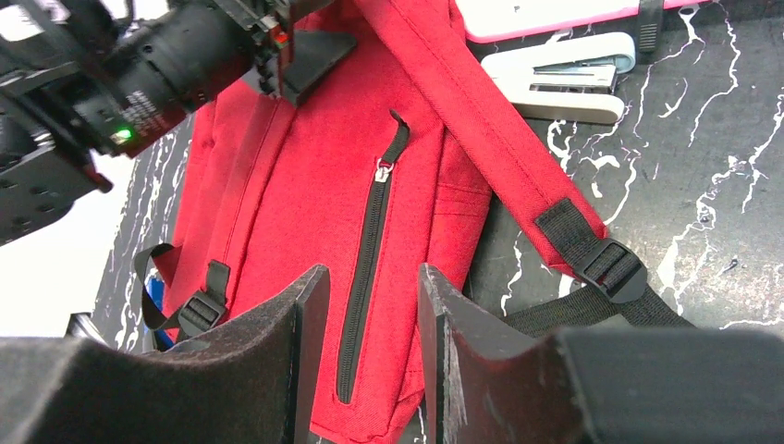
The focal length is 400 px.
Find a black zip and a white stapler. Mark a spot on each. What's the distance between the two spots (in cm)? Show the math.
Black zip: pixel (385, 166), depth ≈ 27.5 cm
White stapler: pixel (557, 78), depth ≈ 27.5 cm
Gap in the image plane ≈ 13.3 cm
Depth gap = 27.5 - 27.5 = 0.0 cm
Total distance = √(gap in the image plane² + depth gap²) = √(13.3² + 0.0²) = 13.3 cm
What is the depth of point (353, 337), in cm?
27.4
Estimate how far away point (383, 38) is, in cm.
29.4
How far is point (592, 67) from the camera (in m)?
0.264
